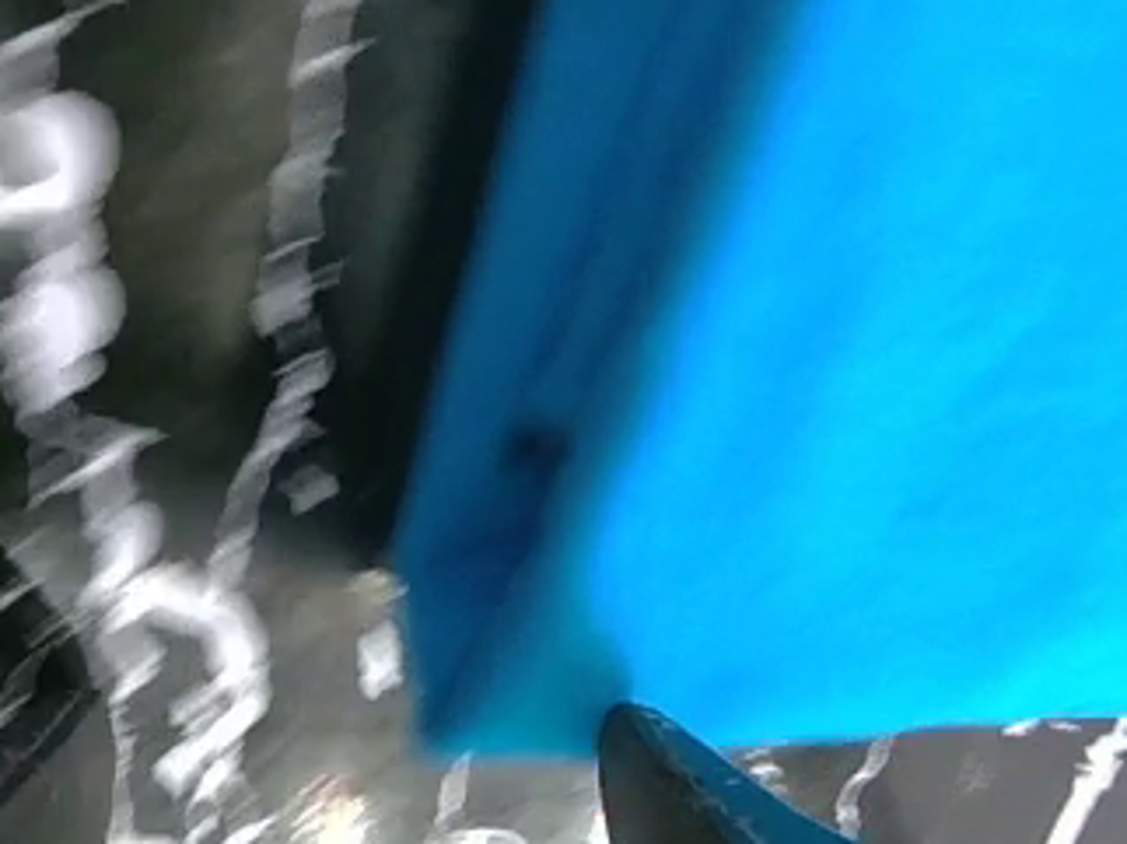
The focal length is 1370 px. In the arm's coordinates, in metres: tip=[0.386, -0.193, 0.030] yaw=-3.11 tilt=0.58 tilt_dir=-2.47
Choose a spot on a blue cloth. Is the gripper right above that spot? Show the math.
Blue cloth: pixel (971, 323)
Going straight down, the gripper lands at: (286, 655)
Offset right in the picture: about 0.062 m
Offset up in the picture: about 0.043 m
Picture right, in the arm's axes = (cos(yaw), sin(yaw)) = (cos(-3.11), sin(-3.11)) = (-1.000, -0.032)
Picture up, in the arm's axes = (-sin(yaw), cos(yaw)) = (0.032, -1.000)
Move = offset right * picture right + offset up * picture up = 0.062 * (-1.000, -0.032) + 0.043 * (0.032, -1.000) = (-0.061, -0.045) m
Target = tip + move = (0.386, -0.193) + (-0.061, -0.045) = (0.325, -0.238) m
Distance to move = sqrt((-0.061)^2 + (-0.045)^2) = 0.076 m
Lined up (within 0.02 m)? 0.076 >= 0.02, so no
